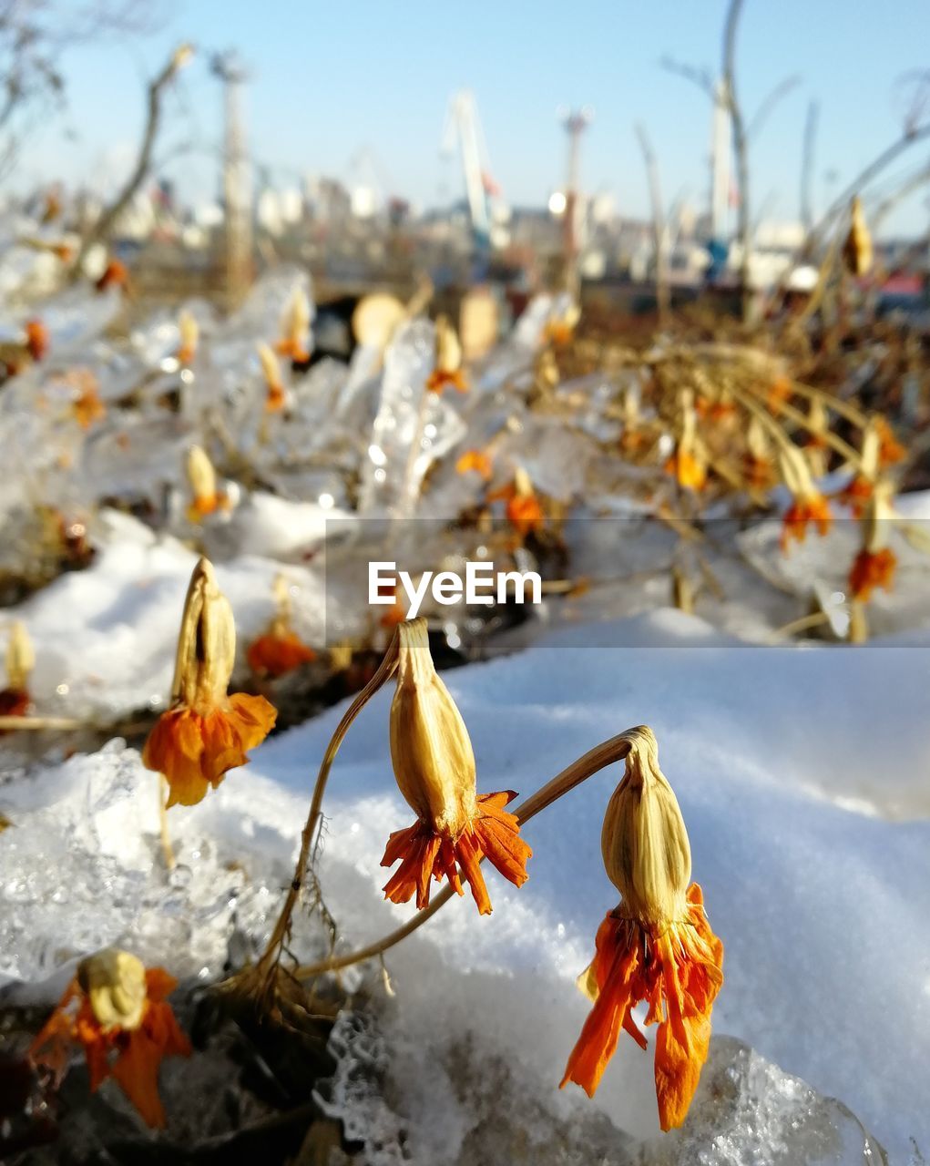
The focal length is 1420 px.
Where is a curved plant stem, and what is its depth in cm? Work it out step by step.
Location: (521, 813)
Opposite edges: (300, 978), (633, 729)
Size in pixels = √((633 − 300)² + (978 − 729)²) = 416 px
Real size ≈ 4.5 cm
Depth = focal length × real size / size in pixels = 1420 × 4.5 / 416 = 15.4 cm
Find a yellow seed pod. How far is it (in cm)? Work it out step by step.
Location: (430, 738)
Opposite edges: (404, 621), (451, 836)
Size in pixels = √((451 − 404)² + (836 − 621)²) = 220 px
Real size ≈ 2.3 cm
Depth = focal length × real size / size in pixels = 1420 × 2.3 / 220 = 14.8 cm
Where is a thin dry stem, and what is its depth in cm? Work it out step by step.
Location: (316, 808)
Opposite edges: (262, 976), (395, 631)
Size in pixels = √((395 − 262)² + (976 − 631)²) = 370 px
Real size ≈ 4.3 cm
Depth = focal length × real size / size in pixels = 1420 × 4.3 / 370 = 16.5 cm
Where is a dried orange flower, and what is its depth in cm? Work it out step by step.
Location: (649, 944)
Opposite edges: (642, 727), (663, 1129)
Size in pixels = √((663 − 642)² + (1129 − 727)²) = 403 px
Real size ≈ 4.0 cm
Depth = focal length × real size / size in pixels = 1420 × 4.0 / 403 = 14.1 cm
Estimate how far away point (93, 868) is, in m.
0.178
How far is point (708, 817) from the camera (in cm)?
20.1
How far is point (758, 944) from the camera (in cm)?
18.0
